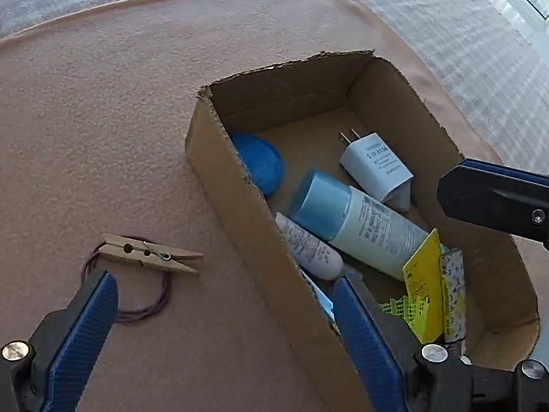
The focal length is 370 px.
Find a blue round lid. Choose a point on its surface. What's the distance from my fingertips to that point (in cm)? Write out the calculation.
Where the fingertips would meet: pixel (225, 273), depth ~ 13.1 cm
Blue round lid: pixel (262, 160), depth ~ 24.4 cm
Forward = object depth - fingertip depth = 24.4 - 13.1 = 11.3 cm
Right of the fingertips ~ 2.4 cm
Down from the fingertips ~ -4.5 cm
Distance = sqrt(forward**2 + right**2 + down**2) = sqrt(11.3**2 + 2.4**2 + (-4.5)**2) = 12.4 cm
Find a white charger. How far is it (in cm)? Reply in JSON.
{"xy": [369, 160], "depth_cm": 25.4}
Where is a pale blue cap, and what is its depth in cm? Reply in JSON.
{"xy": [319, 204], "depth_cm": 22.5}
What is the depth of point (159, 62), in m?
0.297
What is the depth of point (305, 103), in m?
0.285
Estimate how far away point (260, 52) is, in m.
0.334
